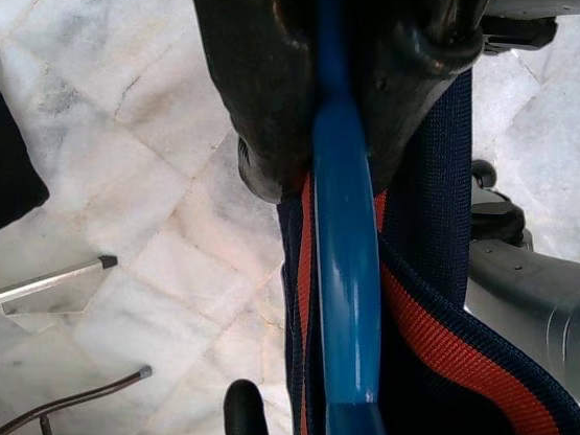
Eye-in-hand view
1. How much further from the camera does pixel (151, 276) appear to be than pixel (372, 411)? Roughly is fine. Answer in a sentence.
That's about 87 cm.
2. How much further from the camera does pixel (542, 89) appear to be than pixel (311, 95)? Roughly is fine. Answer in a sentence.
That's about 66 cm.
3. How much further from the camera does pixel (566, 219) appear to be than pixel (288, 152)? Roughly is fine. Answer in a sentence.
That's about 72 cm.
